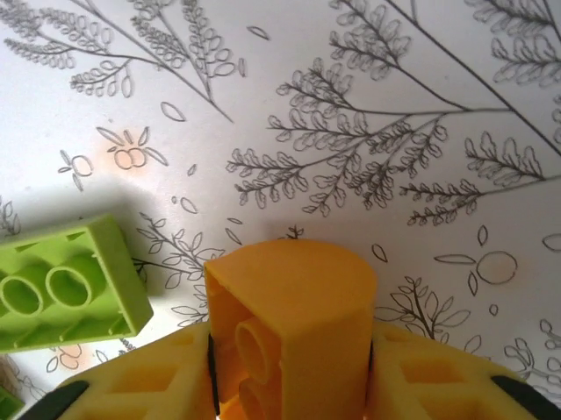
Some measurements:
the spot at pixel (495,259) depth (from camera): 0.081 m
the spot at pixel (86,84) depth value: 0.083 m
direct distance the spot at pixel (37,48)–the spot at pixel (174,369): 0.082 m
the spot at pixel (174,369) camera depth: 0.069 m
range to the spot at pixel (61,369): 0.118 m
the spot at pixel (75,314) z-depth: 0.096 m
